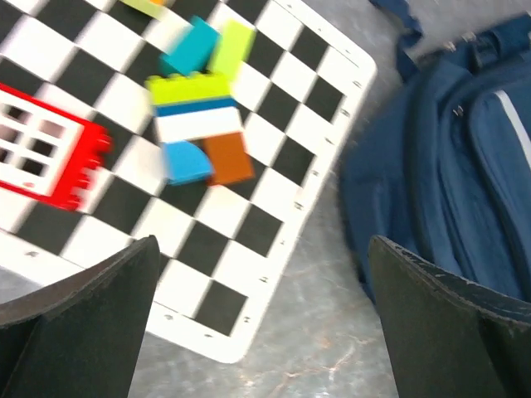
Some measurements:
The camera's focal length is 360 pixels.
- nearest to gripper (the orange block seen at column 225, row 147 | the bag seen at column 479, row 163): the orange block
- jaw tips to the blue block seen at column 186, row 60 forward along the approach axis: 7.4 inches
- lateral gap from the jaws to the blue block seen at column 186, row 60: left: 2.5 inches
